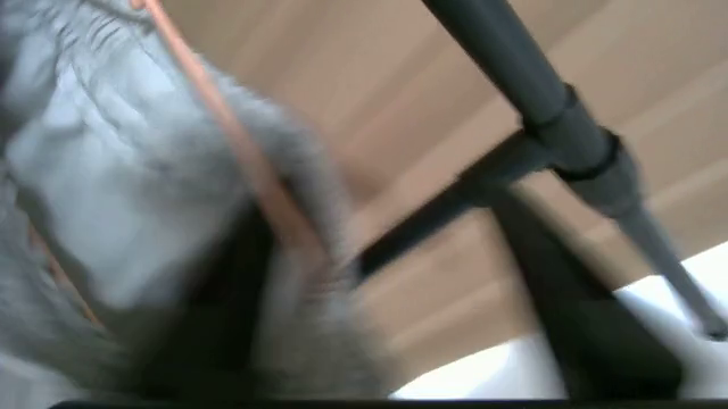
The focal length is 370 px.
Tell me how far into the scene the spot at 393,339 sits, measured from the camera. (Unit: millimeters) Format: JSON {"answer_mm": 1023}
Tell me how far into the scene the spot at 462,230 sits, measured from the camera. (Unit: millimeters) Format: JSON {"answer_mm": 717}
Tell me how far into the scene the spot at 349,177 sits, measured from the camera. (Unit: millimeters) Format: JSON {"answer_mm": 568}
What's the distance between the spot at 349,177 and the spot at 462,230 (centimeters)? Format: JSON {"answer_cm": 27.5}
